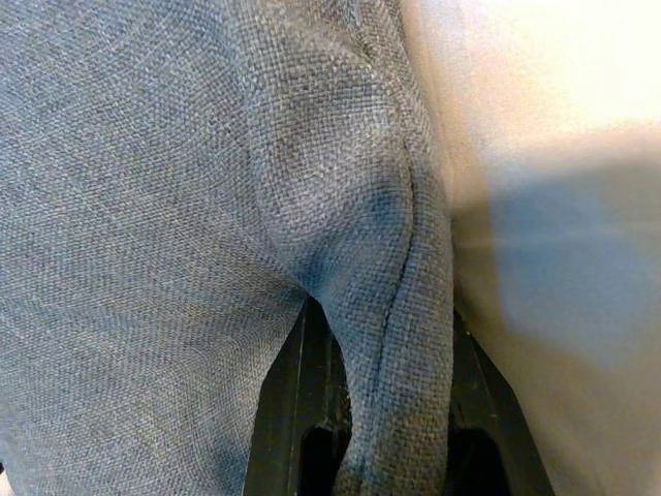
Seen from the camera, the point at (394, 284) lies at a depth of 0.062 meters.
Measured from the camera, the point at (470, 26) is 0.075 meters away.
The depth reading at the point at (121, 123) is 0.078 meters.
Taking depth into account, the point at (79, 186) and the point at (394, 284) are 0.065 meters apart.
